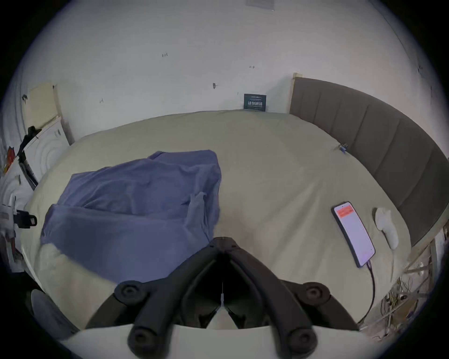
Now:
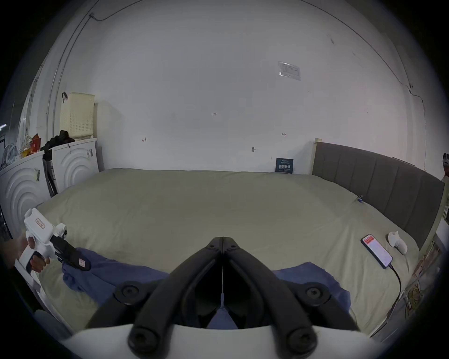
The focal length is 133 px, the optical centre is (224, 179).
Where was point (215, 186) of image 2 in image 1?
[159, 130]
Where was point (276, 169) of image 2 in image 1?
[244, 106]
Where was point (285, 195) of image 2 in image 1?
[235, 132]
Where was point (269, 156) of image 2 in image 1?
[234, 92]
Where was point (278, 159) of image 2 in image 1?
[246, 95]
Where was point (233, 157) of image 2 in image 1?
[193, 97]
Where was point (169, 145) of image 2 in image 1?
[125, 98]
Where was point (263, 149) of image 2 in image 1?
[226, 85]
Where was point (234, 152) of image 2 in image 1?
[192, 91]
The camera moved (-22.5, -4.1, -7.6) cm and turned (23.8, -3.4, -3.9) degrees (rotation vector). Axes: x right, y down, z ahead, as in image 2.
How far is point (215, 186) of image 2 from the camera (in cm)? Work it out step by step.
Match in image 1: (159, 130)
Lens distortion: too large to triangulate
Depth by eye ≈ 72.1 cm
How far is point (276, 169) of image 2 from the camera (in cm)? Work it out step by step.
Match in image 1: (244, 106)
Lens distortion: too large to triangulate
Depth by eye ≈ 113.3 cm
